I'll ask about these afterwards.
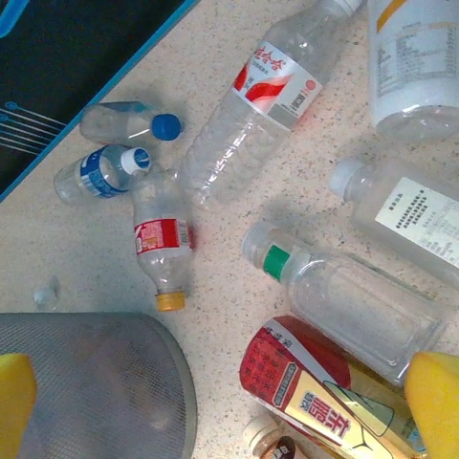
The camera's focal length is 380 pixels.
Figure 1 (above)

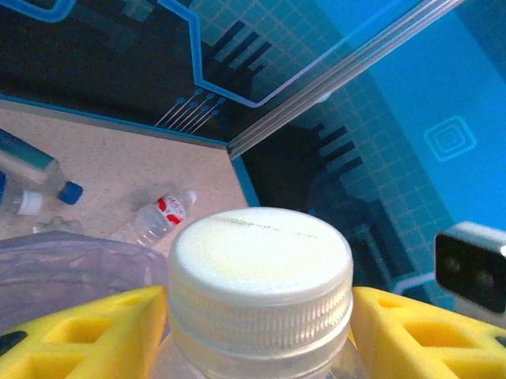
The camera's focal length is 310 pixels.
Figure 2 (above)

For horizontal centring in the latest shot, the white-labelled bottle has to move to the right.
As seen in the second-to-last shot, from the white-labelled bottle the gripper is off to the left.
